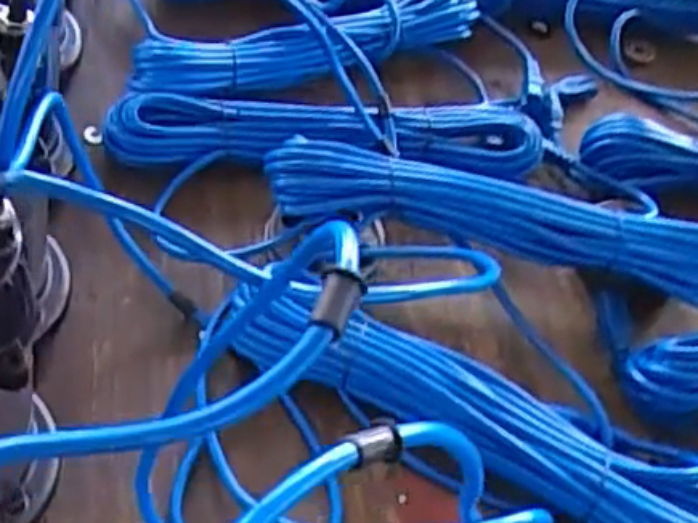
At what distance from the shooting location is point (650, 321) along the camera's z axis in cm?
80.5

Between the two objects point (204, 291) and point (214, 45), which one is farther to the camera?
point (214, 45)

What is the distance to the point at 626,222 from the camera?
0.73 meters

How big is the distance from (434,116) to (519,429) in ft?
0.95

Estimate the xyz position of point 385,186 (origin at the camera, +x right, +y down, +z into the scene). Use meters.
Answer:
(0.025, -0.056, 0.705)

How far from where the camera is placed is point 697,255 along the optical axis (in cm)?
74.2

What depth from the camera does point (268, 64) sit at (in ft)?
2.64

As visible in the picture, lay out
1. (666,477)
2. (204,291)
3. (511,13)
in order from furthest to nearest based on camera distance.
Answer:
(511,13) → (204,291) → (666,477)

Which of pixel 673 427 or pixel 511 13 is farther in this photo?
pixel 511 13

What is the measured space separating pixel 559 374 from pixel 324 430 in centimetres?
19.1

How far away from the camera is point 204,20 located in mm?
932

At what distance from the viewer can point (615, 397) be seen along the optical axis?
2.454 feet

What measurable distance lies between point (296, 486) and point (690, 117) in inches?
30.81

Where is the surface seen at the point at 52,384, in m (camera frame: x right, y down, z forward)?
(-0.203, 0.084, 0.632)

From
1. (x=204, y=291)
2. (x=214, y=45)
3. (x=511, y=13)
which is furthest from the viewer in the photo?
(x=511, y=13)

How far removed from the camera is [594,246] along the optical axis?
733mm

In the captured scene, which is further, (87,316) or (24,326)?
(87,316)

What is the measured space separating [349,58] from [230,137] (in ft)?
0.47

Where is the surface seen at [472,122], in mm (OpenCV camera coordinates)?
(103, -120, 822)

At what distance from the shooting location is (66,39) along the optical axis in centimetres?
78.3

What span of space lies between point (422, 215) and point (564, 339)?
0.16m

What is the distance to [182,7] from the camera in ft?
3.04

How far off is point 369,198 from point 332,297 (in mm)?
420
